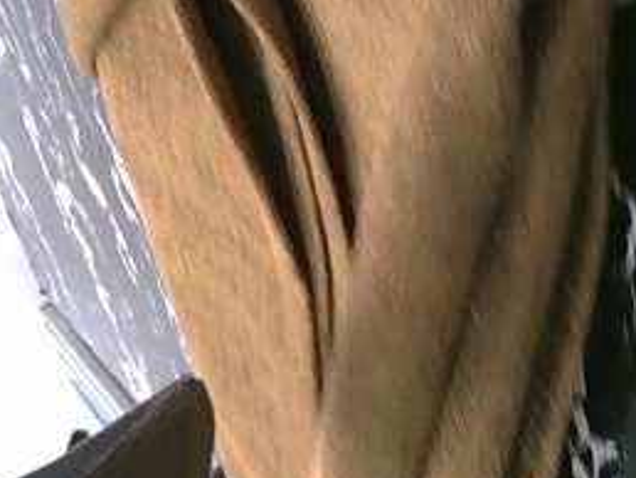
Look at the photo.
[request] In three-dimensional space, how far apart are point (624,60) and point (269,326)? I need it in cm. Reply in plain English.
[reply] Straight line: 12 cm.
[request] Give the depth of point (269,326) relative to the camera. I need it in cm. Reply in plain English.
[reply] I'd estimate 23 cm.
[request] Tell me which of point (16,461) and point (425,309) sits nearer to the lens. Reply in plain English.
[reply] I'd say point (425,309).
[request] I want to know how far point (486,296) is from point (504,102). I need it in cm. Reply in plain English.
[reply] The distance is about 3 cm.
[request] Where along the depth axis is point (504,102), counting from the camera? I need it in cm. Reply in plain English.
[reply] About 11 cm from the camera.
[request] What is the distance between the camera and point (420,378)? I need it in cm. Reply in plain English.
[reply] About 14 cm.
